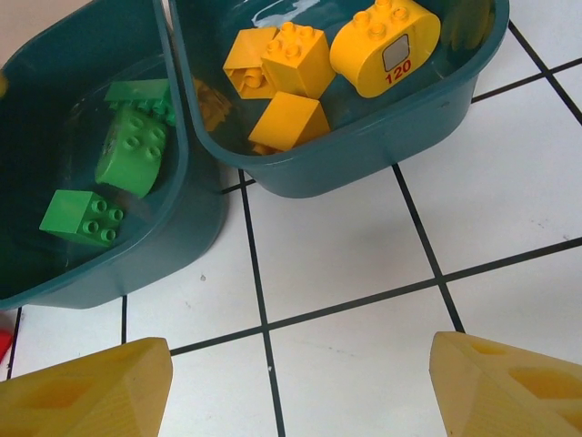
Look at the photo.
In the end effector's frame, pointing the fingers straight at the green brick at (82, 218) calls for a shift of 14.6 centimetres left and 3.4 centimetres down.
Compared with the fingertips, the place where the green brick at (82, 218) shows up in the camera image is higher.
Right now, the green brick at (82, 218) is 21.3 centimetres from the gripper tips.
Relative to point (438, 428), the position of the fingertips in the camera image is higher.
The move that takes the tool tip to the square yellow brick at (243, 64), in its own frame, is 3.6 centimetres left, 6.0 centimetres up and 20.5 centimetres forward.
